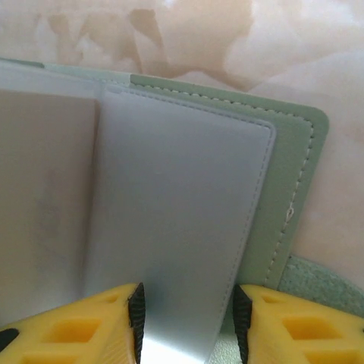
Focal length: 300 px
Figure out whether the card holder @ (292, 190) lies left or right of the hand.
Pretty sure it's right.
